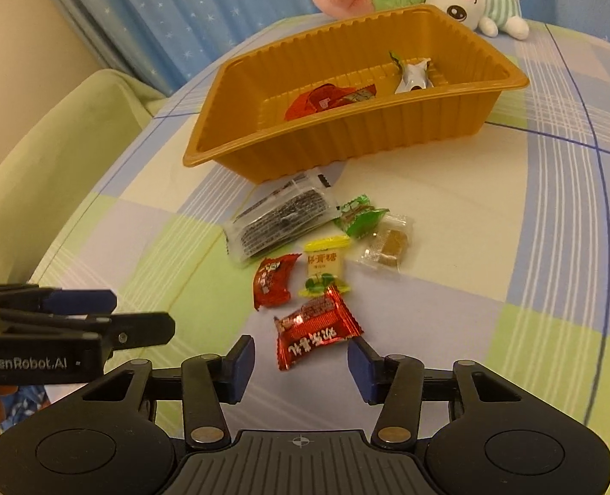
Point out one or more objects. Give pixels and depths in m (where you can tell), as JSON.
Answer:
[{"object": "brown clear-wrapped candy", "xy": [388, 244]}, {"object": "green-draped seat", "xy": [45, 163], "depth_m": 0.896}, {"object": "green candy", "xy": [358, 217], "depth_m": 0.199}, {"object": "white wrapper", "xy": [414, 76], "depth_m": 0.266}, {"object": "orange tray", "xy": [344, 142], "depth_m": 0.240}, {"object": "yellow candy", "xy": [323, 264], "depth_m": 0.199}]

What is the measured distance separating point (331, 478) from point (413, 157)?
244 mm

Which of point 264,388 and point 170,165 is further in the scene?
point 170,165

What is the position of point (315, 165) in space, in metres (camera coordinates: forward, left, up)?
(0.268, -0.009, 0.071)

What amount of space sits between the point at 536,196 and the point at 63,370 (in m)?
0.285

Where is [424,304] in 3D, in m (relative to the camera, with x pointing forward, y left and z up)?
(0.175, -0.070, -0.033)

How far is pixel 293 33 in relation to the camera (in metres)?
0.550

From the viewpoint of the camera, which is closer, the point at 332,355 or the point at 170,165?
the point at 332,355

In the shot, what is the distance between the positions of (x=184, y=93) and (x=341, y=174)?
0.439m

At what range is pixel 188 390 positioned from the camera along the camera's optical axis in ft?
0.234

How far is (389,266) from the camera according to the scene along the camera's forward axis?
0.195m

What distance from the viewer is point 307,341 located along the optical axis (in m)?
0.172

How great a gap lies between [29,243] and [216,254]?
1.193 m

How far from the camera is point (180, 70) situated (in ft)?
3.535

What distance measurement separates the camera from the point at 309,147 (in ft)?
0.796

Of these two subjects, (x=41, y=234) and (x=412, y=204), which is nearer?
(x=412, y=204)

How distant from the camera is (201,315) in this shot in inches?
8.75

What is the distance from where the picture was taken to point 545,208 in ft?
0.583
